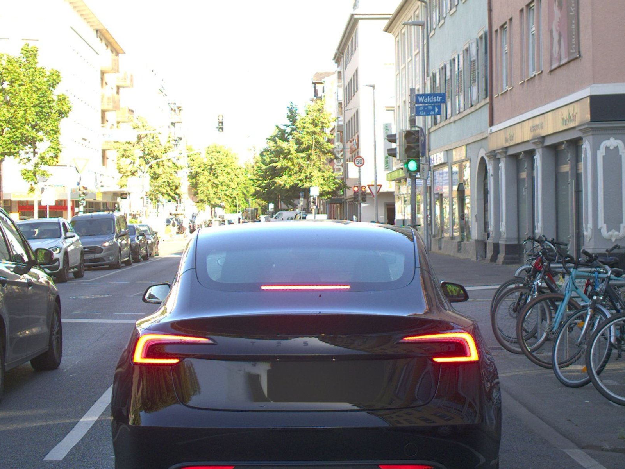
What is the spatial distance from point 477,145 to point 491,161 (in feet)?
8.23

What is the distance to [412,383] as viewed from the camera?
571 cm

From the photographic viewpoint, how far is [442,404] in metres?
5.71

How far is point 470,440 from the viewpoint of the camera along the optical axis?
18.5 feet

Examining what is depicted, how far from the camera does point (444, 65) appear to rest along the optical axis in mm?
53570

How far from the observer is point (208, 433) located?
5.67 m

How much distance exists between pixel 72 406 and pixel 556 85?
23.5 metres

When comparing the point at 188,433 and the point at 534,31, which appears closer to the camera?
the point at 188,433

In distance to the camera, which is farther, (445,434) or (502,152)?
(502,152)

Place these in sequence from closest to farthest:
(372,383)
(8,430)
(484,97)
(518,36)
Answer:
(372,383)
(8,430)
(518,36)
(484,97)

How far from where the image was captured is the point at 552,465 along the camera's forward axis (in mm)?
8006

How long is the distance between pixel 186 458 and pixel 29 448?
3.38m

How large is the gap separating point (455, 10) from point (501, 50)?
11.9m

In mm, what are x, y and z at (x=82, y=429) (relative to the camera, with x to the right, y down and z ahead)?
(-1625, 1367, 9447)

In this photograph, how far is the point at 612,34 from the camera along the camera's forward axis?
89.2 ft

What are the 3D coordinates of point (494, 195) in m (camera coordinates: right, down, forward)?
(5.84, -1.23, 42.98)

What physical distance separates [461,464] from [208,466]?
1.07 meters

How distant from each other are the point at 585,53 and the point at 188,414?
24.5 metres

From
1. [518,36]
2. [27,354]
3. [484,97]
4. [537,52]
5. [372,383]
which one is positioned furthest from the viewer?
[484,97]

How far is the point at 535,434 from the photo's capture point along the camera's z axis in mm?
9243

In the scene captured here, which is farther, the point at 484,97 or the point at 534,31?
the point at 484,97

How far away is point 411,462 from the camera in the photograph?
567 cm

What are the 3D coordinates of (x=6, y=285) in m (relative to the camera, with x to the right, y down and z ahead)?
(-2.34, 0.39, 10.24)
